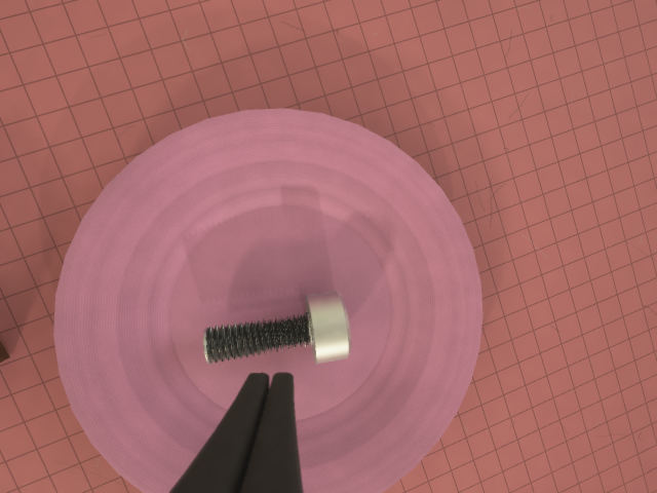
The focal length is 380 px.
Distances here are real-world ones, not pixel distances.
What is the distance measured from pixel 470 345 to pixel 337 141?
4.51 inches

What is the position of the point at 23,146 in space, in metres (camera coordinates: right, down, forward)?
(-0.132, -0.043, 0.163)

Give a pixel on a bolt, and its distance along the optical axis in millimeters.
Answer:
(261, 337), 160 millimeters

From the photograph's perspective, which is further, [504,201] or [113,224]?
[504,201]

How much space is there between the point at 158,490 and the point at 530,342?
0.644 ft

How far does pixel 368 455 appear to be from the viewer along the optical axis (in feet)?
0.591

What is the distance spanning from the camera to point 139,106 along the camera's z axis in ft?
0.555

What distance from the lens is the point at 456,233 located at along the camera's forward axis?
0.574ft

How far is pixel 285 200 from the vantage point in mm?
177

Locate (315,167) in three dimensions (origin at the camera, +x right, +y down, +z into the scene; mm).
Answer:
(-6, -36, 171)

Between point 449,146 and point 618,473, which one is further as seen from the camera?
point 618,473

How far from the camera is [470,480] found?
20.6 centimetres

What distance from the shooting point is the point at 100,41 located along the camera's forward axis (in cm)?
16.5

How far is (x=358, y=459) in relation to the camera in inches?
7.08

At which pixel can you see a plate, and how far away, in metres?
(255, 257), 0.177 metres

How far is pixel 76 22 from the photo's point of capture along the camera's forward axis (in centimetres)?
16.3

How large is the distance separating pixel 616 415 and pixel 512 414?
0.219ft

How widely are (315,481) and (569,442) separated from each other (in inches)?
5.85

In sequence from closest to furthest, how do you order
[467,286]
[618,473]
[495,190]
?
1. [467,286]
2. [495,190]
3. [618,473]
